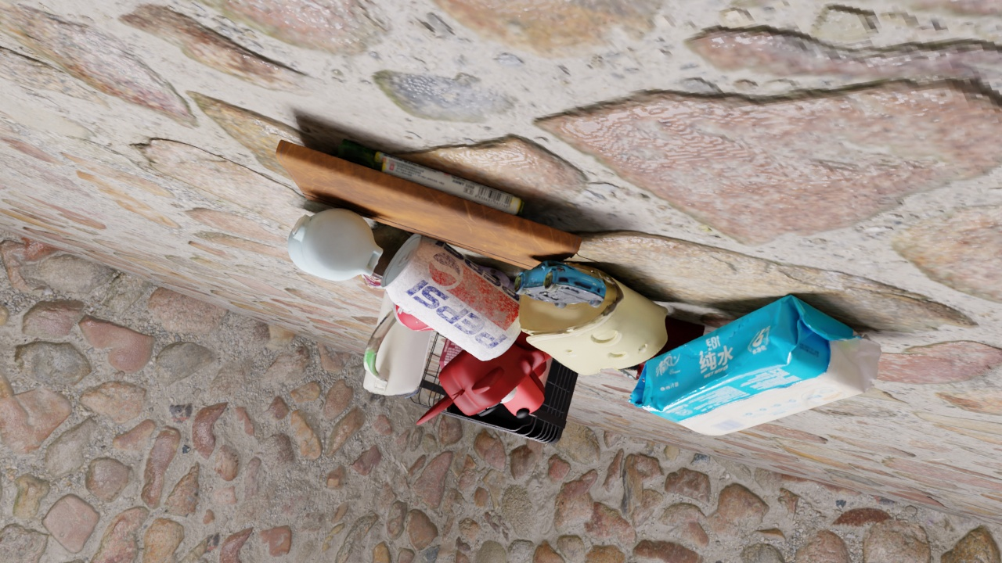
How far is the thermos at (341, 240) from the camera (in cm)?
71.1
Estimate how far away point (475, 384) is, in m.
0.784
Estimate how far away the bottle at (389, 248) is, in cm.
79.5
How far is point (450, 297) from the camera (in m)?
0.686
